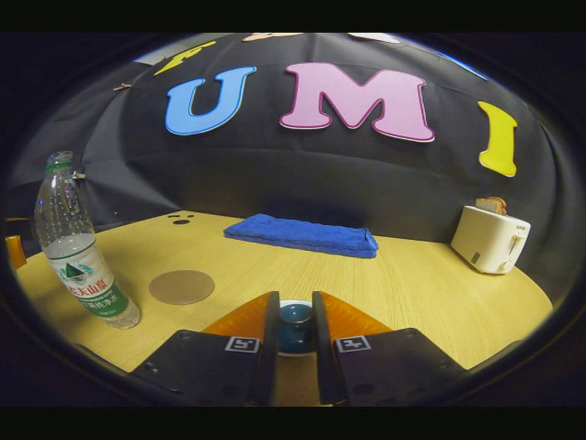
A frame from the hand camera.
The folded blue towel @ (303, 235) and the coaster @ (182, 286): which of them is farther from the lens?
folded blue towel
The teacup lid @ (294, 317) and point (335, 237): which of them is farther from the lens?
point (335, 237)
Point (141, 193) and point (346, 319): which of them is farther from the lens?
point (141, 193)
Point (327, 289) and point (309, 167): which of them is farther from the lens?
point (309, 167)
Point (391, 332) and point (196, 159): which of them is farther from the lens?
point (196, 159)
